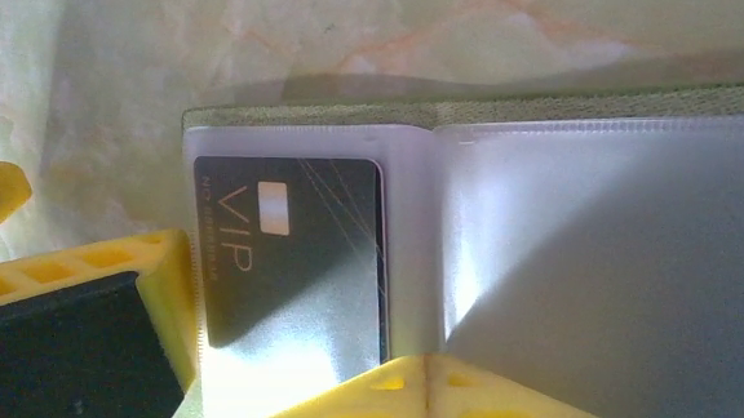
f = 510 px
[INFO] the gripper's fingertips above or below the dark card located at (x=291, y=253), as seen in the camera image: below
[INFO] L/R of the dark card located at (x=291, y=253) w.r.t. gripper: left
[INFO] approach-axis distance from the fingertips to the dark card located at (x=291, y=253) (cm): 2.1
